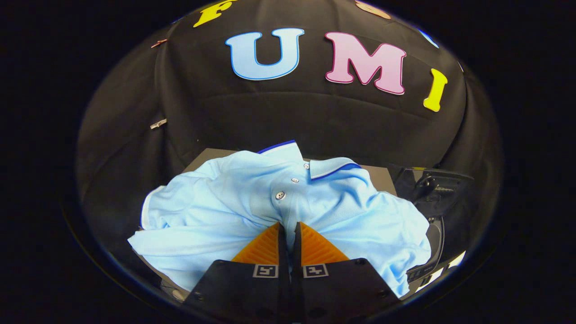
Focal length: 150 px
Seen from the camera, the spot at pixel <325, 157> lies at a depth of 76 centimeters.
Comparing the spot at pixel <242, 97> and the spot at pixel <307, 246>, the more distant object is the spot at pixel <242, 97>.
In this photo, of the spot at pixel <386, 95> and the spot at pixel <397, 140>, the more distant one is the spot at pixel <397, 140>.
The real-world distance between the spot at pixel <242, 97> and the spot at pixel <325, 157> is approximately 53 centimeters.
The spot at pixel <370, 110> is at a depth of 54 centimeters.
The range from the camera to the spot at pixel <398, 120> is 54 centimeters.
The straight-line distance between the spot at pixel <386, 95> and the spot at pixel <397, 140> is 28 centimeters.
